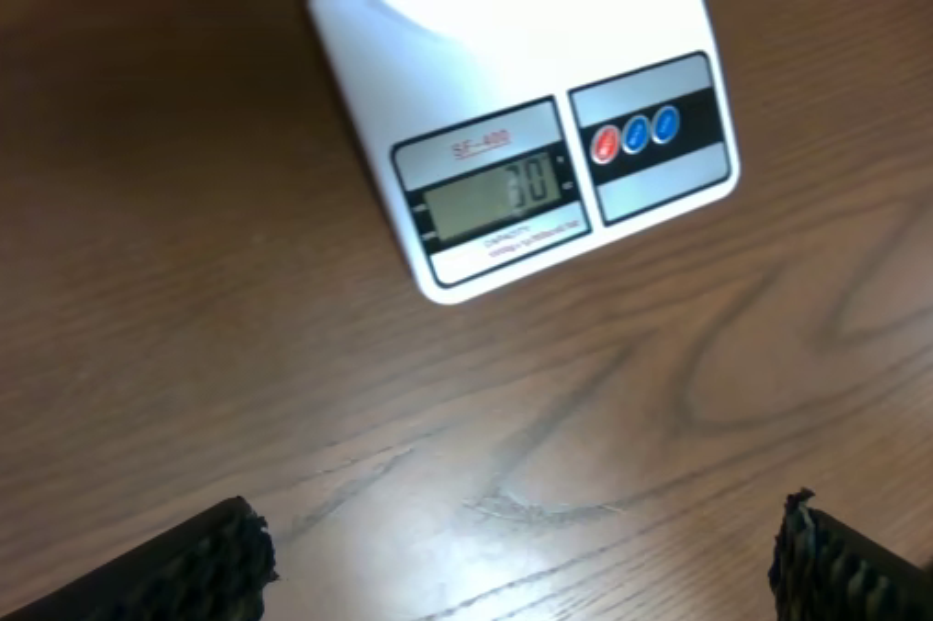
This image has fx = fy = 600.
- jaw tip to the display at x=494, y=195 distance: 0.157 m
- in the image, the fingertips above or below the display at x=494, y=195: below
